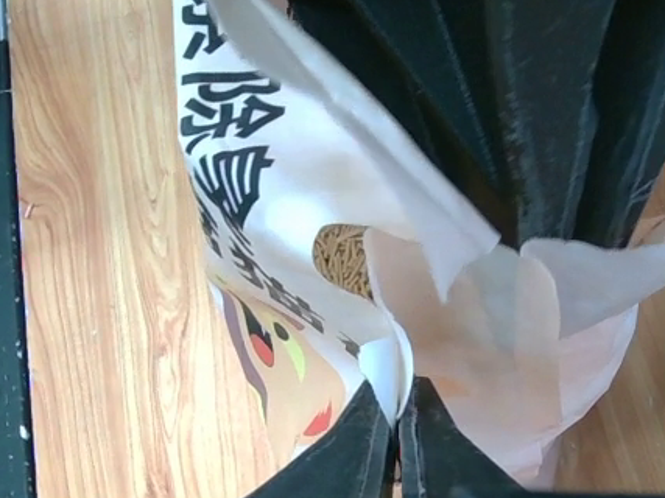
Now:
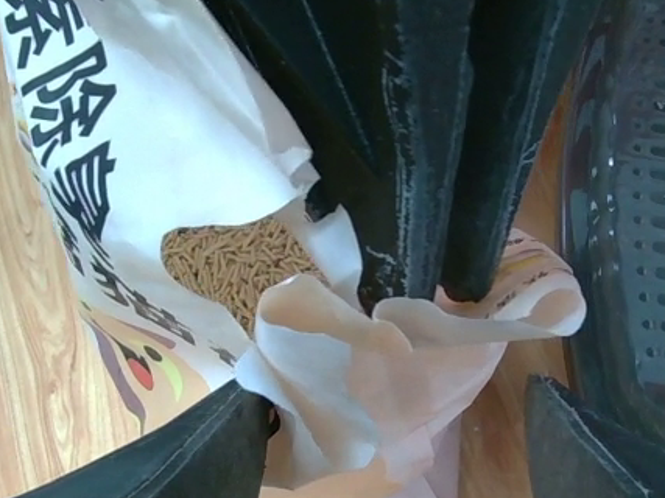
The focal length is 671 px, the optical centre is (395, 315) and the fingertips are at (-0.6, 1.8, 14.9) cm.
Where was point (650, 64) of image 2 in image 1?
out of view
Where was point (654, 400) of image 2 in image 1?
out of view
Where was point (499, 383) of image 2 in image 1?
[601, 403]
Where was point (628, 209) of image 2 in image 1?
out of view
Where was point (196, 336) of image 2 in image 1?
[327, 325]
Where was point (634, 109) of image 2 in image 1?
out of view
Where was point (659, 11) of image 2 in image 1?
out of view
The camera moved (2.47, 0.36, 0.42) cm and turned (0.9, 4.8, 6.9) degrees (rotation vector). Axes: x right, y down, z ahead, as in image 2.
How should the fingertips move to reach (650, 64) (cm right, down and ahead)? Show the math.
Match in image 1: out of view, so can't triangulate
Depth by eye ≈ 26.5 cm
Right of the camera ≈ 10.2 cm
Down from the camera ≈ -10.0 cm
Offset = (right, down, depth) - fingertips = (10.2, -10.0, 26.5) - (-0.6, 1.8, 14.9) = (10.8, -11.8, 11.6) cm
Would closing now pinch that exact spot? no
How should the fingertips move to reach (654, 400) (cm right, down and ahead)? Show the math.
Match in image 1: out of view, so can't triangulate
Depth by eye ≈ 22.1 cm
Right of the camera = (x - centre x) × depth / focal length = (654 - 395) × 22.1 / 671 = 8.5 cm
Down from the camera = (y - centre y) × depth / focal length = (400 - 315) × 22.1 / 671 = 2.8 cm
Offset = (right, down, depth) - fingertips = (8.5, 2.8, 22.1) - (-0.6, 1.8, 14.9) = (9.1, 1.0, 7.2) cm
Would closing now pinch that exact spot? no
